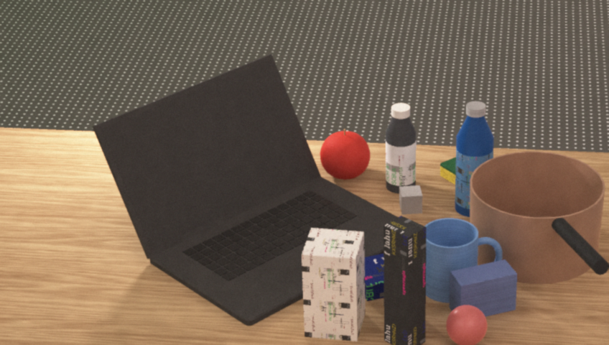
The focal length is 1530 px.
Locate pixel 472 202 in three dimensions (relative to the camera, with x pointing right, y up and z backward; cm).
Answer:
(25.0, -4.4, -227.8)

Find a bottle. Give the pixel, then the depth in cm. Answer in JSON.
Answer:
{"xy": [471, 152], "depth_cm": 236.6}

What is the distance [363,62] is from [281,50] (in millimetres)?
260

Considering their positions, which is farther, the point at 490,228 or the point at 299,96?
the point at 299,96

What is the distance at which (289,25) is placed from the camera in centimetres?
473.4

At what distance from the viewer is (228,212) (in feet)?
7.936

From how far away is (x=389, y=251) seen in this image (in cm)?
206.0

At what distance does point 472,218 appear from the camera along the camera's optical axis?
7.522ft

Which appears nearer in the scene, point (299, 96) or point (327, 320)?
point (327, 320)

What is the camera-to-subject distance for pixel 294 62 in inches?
177.17

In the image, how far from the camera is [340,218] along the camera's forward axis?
2409 millimetres

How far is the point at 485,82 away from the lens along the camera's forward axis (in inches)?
171.23

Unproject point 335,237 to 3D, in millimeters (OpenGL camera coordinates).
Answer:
(42, -90, -2123)

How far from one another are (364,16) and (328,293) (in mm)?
2744

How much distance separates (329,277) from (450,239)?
245 mm

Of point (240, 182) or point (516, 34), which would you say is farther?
point (516, 34)

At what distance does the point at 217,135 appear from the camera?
243.0cm

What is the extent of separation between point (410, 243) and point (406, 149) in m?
0.446
